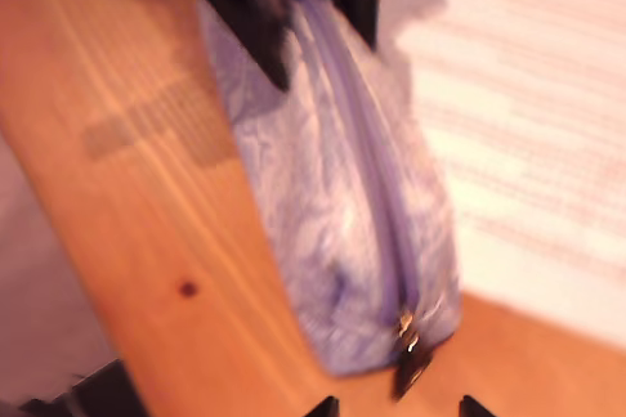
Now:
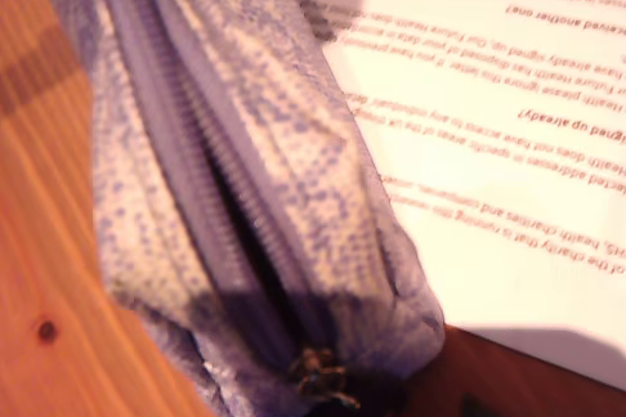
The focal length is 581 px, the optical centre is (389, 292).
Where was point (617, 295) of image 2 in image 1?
[584, 281]
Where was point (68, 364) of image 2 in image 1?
[207, 313]
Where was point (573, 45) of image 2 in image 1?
[552, 138]
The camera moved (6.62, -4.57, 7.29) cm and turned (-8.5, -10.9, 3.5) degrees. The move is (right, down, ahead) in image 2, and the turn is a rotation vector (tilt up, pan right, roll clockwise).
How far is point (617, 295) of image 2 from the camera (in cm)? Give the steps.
In image 1: (584, 281)
Lens distortion: small
With the camera's turn undone = (584, 281) rotated by (8.5, 10.9, -3.5) degrees = (718, 172)
Parallax in y = 172 - 295 = -123 px
Pixels from centre = 172 - 292 = -120 px
Depth = (focal length * move down - pixels from centre * move ahead) / parallax = (581 * (-4.57) - (-120) * 7.29) / (-123) = (-2655.17 - (-874.8)) / (-123) = -1780.37 / (-123) = 14.5 cm
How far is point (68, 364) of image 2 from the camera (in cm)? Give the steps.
In image 1: (207, 313)
Lens distortion: small
With the camera's turn undone = (207, 313) rotated by (8.5, 10.9, -3.5) degrees = (321, 235)
Parallax in x = 321 - 68 = 253 px
Pixels from centre = 321 - 389 = -68 px
Depth = (focal length * move right - pixels from centre * move ahead) / parallax = (581 * 6.62 - (-68) * 7.29) / 253 = (3846.22 - (-495.72)) / 253 = 4341.94 / 253 = 17.2 cm
